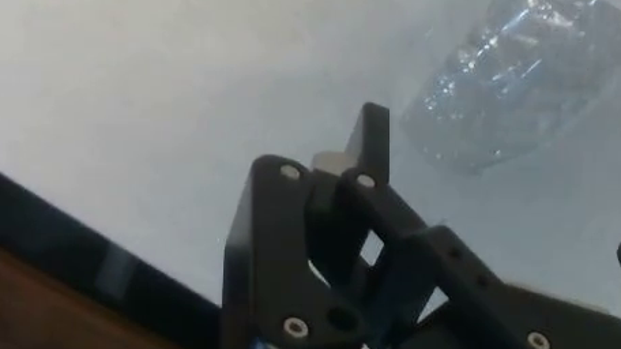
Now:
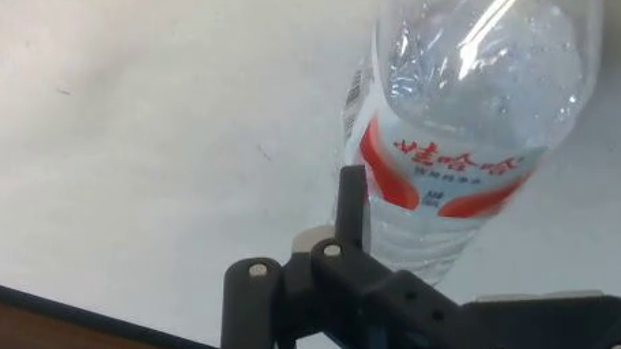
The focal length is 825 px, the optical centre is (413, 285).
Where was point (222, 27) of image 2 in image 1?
out of view
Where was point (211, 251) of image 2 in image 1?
[232, 125]
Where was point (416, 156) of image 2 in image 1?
out of view
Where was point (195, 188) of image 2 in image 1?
[258, 23]
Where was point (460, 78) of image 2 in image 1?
out of view
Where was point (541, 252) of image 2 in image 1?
[598, 182]
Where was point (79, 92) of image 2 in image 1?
out of view
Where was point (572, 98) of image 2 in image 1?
out of view
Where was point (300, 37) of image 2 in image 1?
out of view
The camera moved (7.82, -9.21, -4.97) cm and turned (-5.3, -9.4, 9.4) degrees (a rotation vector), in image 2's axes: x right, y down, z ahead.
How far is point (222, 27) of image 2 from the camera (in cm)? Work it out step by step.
Same point in image 1: out of view, so can't triangulate
Depth by eye ~ 29.0 cm
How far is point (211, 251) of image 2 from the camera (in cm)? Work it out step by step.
Same point in image 1: (232, 125)
Lens distortion: small
With the camera's turn undone = (232, 125) rotated by (5.3, 9.4, -9.4) degrees = (338, 70)
Shift in y = 70 - 251 = -181 px
Pixels from centre = 70 - 285 = -215 px
Depth = (focal length * move down - pixels from centre * move ahead) / shift = (825 * (-9.21) - (-215) * (-4.97)) / (-181) = (-7598.25 - 1068.55) / (-181) = -8666.8 / (-181) = 47.9 cm
